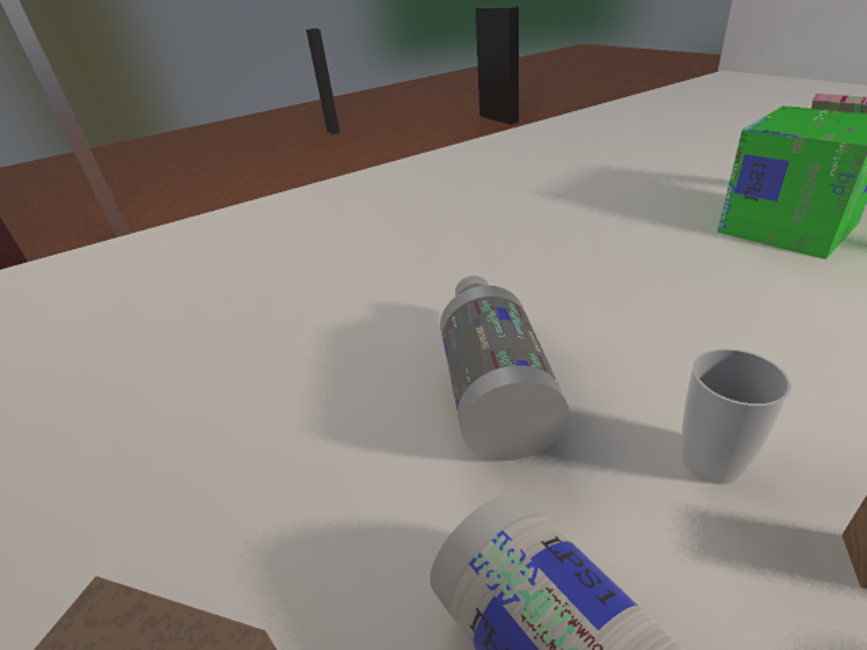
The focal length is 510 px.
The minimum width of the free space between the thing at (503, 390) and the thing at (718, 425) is 6.6 cm.
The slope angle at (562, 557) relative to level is 25°.
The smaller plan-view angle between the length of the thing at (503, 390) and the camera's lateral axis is 84°.
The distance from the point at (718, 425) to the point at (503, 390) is 11.6 cm.
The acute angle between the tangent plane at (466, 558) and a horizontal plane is 36°.
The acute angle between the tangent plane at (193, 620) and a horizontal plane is 0°.
